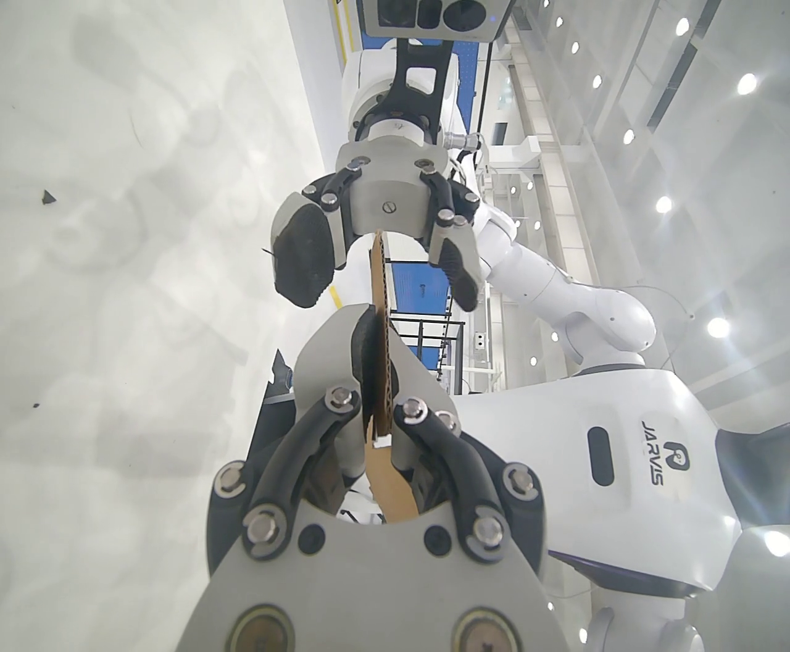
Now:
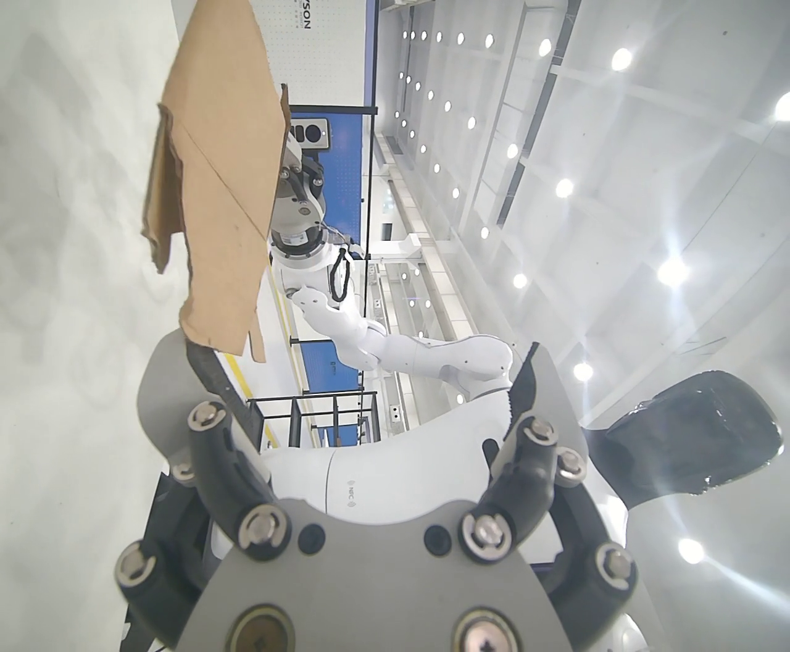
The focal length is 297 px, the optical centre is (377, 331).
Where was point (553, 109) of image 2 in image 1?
out of view
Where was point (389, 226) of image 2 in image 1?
[503, 126]
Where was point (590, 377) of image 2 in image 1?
[726, 335]
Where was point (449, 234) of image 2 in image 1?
[580, 137]
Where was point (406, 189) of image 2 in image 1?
[531, 77]
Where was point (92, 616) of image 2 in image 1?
[201, 526]
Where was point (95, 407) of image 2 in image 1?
[201, 352]
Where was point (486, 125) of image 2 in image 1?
out of view
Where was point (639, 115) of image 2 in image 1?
out of view
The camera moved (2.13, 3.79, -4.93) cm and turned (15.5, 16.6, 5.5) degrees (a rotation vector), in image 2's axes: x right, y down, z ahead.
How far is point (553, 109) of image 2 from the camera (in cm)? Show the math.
Same point in image 1: out of view, so can't triangulate
Estimated depth ≈ 429.0 cm
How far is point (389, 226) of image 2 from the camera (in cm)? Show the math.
Same point in image 1: (503, 126)
Lens distortion: small
Corrected for the turn = (503, 126) rotated by (-15.5, -16.6, -5.5) degrees = (388, 231)
Disparity in y = 231 - 226 = 5 px, too small to triangulate
Estimated depth ≈ 735.9 cm
